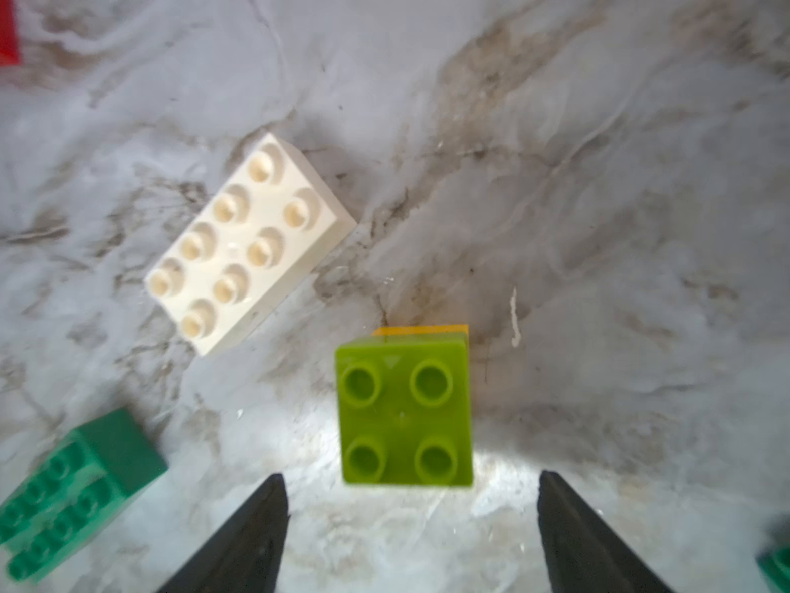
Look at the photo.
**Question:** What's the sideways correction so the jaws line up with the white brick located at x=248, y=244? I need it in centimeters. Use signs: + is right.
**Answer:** -5.0

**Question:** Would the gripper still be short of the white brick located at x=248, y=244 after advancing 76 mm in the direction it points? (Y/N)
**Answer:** N.

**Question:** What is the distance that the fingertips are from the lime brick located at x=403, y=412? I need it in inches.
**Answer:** 1.3

